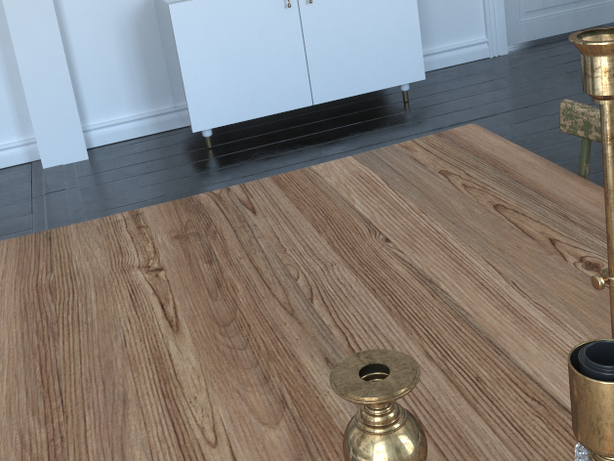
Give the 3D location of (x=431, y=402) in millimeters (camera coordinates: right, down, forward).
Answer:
(130, 177, 933)

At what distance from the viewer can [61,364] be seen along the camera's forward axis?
1100 millimetres

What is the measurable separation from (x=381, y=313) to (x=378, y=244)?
0.64 feet

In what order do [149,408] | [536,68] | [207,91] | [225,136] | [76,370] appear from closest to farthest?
[149,408] → [76,370] → [207,91] → [225,136] → [536,68]

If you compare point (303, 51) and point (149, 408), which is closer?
point (149, 408)

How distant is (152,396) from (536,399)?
16.6 inches

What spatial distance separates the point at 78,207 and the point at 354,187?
94.1 inches

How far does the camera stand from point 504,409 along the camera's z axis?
0.90 meters

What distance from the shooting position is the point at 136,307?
1.21m

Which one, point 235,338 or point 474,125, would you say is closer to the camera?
point 235,338

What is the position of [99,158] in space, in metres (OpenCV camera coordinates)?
(-1.03, -0.35, 4.24)

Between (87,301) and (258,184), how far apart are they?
44 centimetres

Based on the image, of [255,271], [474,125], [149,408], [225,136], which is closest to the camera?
[149,408]

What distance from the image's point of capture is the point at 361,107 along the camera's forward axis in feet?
14.4

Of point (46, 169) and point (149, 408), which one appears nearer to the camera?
point (149, 408)

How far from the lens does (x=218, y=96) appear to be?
3.97 metres

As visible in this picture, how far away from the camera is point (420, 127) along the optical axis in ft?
13.0

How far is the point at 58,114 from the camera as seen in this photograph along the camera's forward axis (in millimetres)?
4129

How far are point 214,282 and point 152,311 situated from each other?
10cm

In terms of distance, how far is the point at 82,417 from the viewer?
993 millimetres

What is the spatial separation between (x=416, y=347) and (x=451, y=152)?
2.06ft

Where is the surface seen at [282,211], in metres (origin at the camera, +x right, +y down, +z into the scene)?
(-0.04, -0.03, 1.45)

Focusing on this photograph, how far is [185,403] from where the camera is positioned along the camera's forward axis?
0.99 meters
